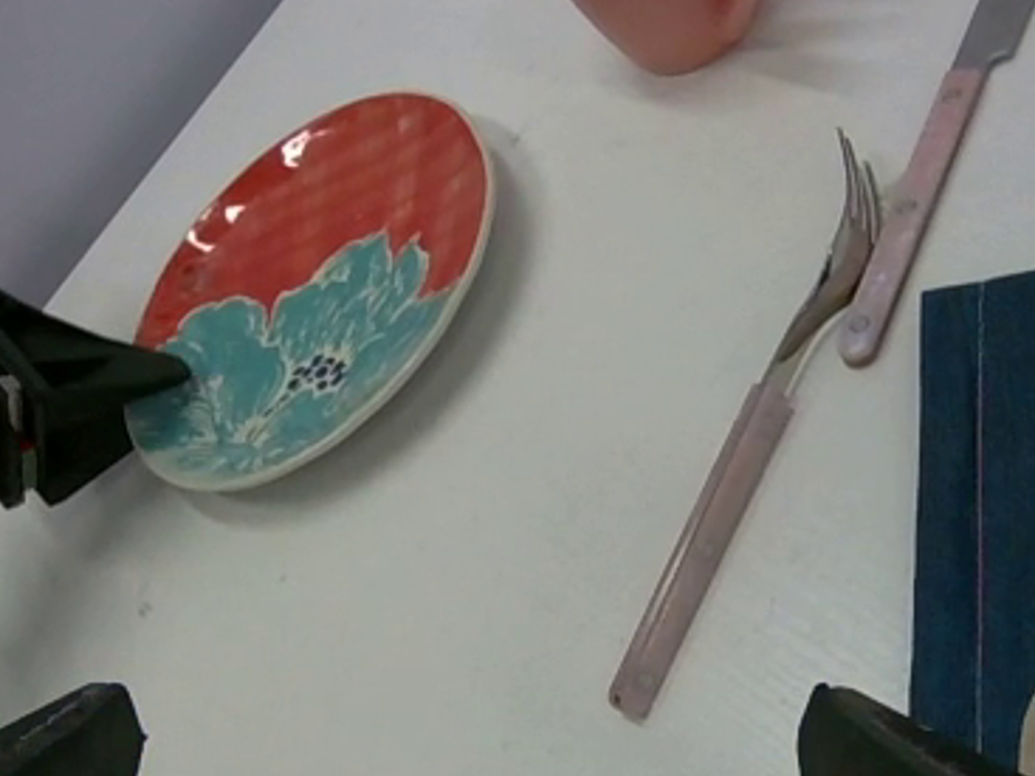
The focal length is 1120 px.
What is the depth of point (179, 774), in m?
0.451
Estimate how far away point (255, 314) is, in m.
0.544
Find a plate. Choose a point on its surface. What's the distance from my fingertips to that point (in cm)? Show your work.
Where the fingertips would meet: at (461, 707), depth ≈ 14.9 cm
Plate: at (317, 289), depth ≈ 52.7 cm
Forward = object depth - fingertip depth = 52.7 - 14.9 = 37.8 cm
Right of the fingertips ≈ -6.8 cm
Down from the fingertips ≈ -14.5 cm
Distance = sqrt(forward^2 + right^2 + down^2) = sqrt(37.8^2 + (-6.8)^2 + (-14.5)^2) = 41.1 cm
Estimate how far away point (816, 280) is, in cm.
37.7
